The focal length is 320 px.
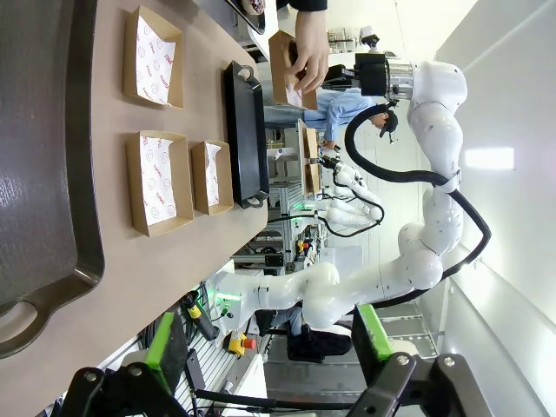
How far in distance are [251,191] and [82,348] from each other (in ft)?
2.265

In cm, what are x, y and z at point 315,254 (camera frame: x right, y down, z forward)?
(36.6, 39.3, 296.8)

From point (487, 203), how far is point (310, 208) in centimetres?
186.6

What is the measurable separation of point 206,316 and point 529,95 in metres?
2.633

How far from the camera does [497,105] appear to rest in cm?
229.8

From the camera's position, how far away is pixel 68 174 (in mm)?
284

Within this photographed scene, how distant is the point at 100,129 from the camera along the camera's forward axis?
0.339 meters

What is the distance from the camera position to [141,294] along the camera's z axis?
1.344 ft

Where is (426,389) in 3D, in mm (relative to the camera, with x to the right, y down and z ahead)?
(49, 58, 84)

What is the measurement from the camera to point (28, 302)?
0.219 m

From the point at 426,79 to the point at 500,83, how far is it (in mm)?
2509

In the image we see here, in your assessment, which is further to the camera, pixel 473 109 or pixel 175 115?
pixel 473 109

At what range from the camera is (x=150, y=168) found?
44.8 centimetres

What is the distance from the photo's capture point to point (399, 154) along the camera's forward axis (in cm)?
459.6

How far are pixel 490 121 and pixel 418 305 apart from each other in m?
3.451

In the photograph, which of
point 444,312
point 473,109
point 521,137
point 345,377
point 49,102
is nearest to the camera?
point 49,102

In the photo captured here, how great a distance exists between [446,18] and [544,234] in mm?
3341

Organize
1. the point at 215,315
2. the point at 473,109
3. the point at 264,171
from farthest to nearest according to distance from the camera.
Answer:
the point at 473,109 > the point at 264,171 > the point at 215,315

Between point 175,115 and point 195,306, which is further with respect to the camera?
point 195,306

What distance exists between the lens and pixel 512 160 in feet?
7.109

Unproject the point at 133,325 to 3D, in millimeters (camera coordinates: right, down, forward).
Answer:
(-199, 155, 384)

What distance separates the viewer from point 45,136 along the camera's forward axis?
0.251 meters

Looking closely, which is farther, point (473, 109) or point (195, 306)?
point (473, 109)
